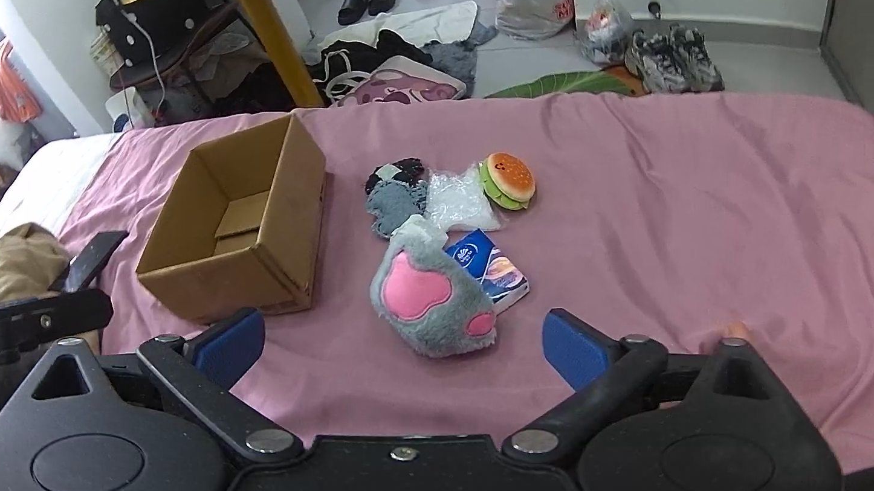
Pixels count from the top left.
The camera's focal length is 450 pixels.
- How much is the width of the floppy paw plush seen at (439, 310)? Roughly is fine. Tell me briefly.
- Around 6 centimetres across.
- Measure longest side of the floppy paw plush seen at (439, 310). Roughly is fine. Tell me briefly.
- Roughly 10 centimetres at its longest.
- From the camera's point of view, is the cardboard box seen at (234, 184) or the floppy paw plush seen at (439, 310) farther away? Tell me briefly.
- The farther one is the cardboard box.
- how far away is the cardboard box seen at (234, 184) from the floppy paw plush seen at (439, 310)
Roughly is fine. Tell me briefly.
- Straight line: 35 centimetres.
